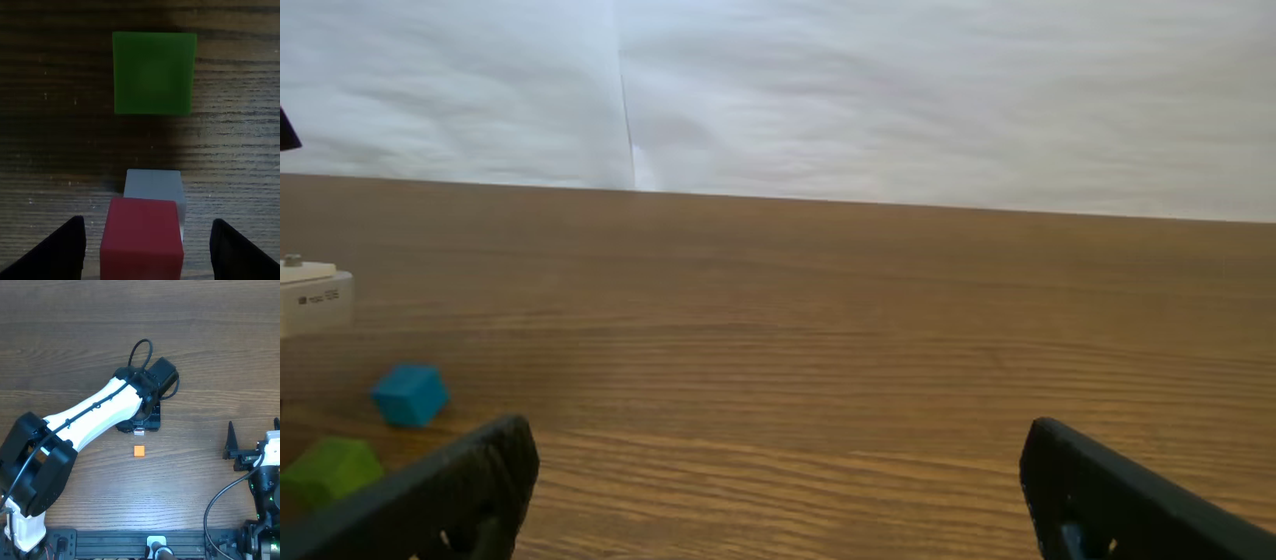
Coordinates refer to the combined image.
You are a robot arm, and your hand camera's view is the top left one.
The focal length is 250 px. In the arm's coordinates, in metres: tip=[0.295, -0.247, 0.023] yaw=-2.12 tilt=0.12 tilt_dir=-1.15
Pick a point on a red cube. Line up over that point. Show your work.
Red cube: pixel (140, 238)
Going straight down, the gripper lands at: (144, 233)
Gap right in the image ≈ -0.001 m
Gap up in the image ≈ 0.011 m
Image right, in the arm's axes = (cos(yaw), sin(yaw)) = (cos(-2.12), sin(-2.12)) = (-0.522, -0.853)
Image up, in the arm's axes = (-sin(yaw), cos(yaw)) = (0.853, -0.522)
Move = gap right × image right + gap up × image up = -0.001 × (-0.522, -0.853) + 0.011 × (0.853, -0.522) = (0.010, -0.005) m
Goal = tip + move = (0.295, -0.247) + (0.010, -0.005) = (0.305, -0.252) m
Distance to move = √(0.010² + (-0.005)²) = 0.011 m
Lined up before moving (within 0.02 m)? 0.011 < 0.02, so yes
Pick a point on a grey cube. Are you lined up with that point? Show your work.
Grey cube: pixel (156, 186)
Going straight down, the gripper lands at: (144, 233)
Gap right in the image ≈ 0.005 m
Gap up in the image ≈ 0.010 m
Image right, in the arm's axes = (cos(yaw), sin(yaw)) = (cos(-2.12), sin(-2.12)) = (-0.522, -0.853)
Image up, in the arm's axes = (-sin(yaw), cos(yaw)) = (0.853, -0.522)
Move = gap right × image right + gap up × image up = 0.005 × (-0.522, -0.853) + 0.010 × (0.853, -0.522) = (0.006, -0.009) m
Goal = tip + move = (0.295, -0.247) + (0.006, -0.009) = (0.301, -0.256) m
Distance to move = √(0.006² + (-0.009)²) = 0.011 m
Lined up (within 0.02 m)? 0.011 < 0.02, so yes
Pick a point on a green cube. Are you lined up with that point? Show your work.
Green cube: pixel (154, 72)
Going straight down, the gripper lands at: (144, 233)
Gap right in the image ≈ 0.003 m
Gap up in the image ≈ 0.060 m
Image right, in the arm's axes = (cos(yaw), sin(yaw)) = (cos(-2.12), sin(-2.12)) = (-0.522, -0.853)
Image up, in the arm's axes = (-sin(yaw), cos(yaw)) = (0.853, -0.522)
Move = gap right × image right + gap up × image up = 0.003 × (-0.522, -0.853) + 0.060 × (0.853, -0.522) = (0.050, -0.034) m
Goal = tip + move = (0.295, -0.247) + (0.050, -0.034) = (0.345, -0.281) m
Distance to move = √(0.050² + (-0.034)²) = 0.060 m
Lined up (within 0.02 m)? 0.060 ≥ 0.02, so no
